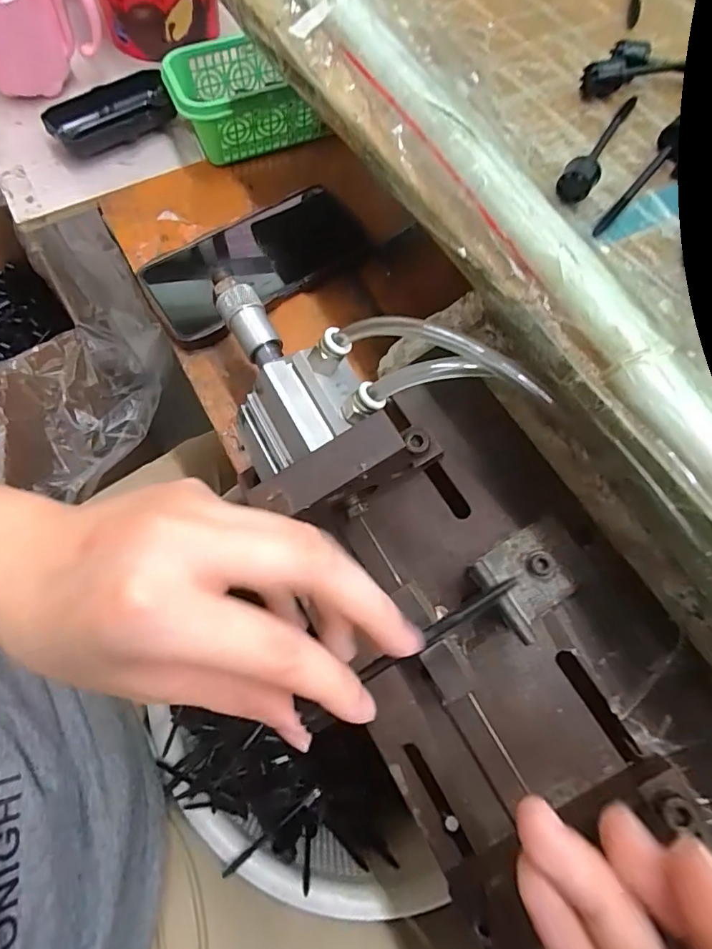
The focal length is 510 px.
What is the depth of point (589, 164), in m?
0.230
